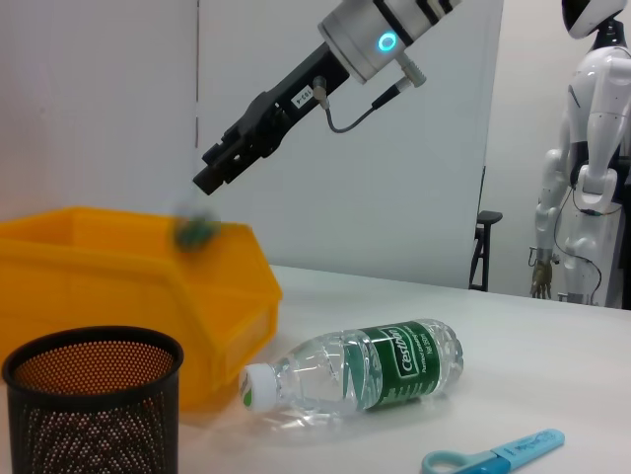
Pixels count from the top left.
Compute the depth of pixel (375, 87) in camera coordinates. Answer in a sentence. Its depth is about 0.797 metres.
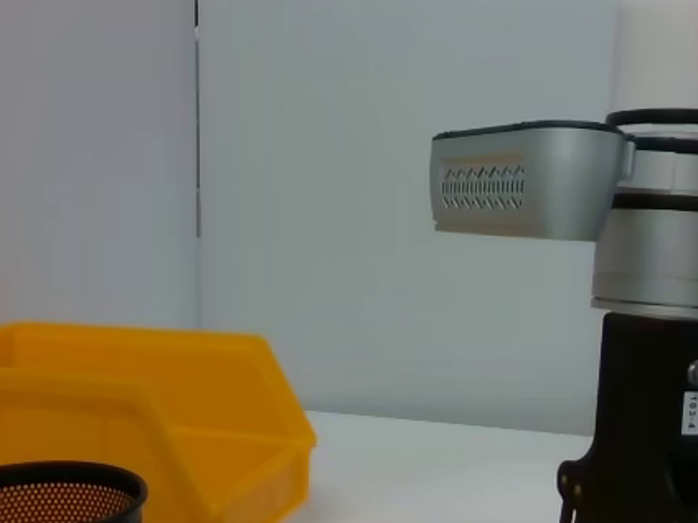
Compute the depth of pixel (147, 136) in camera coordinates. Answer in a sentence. Its depth is about 0.845 metres.
